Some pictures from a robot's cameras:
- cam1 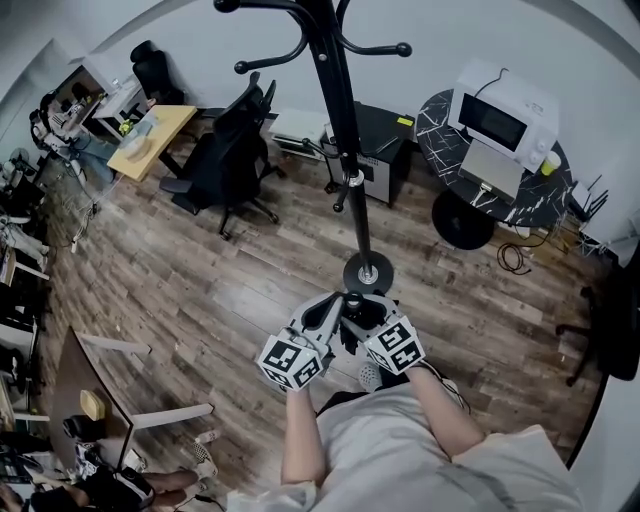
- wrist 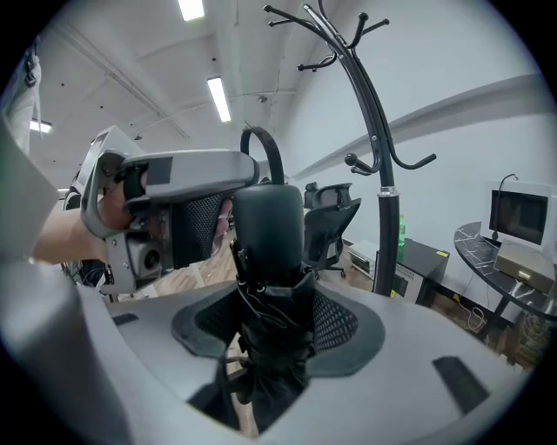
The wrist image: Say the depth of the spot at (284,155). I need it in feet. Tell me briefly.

Close to 12.1 feet.

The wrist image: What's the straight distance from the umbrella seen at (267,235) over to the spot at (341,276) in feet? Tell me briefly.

5.2 feet or so.

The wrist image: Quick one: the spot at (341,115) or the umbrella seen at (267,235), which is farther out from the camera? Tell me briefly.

My answer is the spot at (341,115).

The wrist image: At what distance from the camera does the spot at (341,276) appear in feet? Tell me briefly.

4.4 feet from the camera.

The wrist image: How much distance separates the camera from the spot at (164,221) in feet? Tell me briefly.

I'd say 0.3 feet.

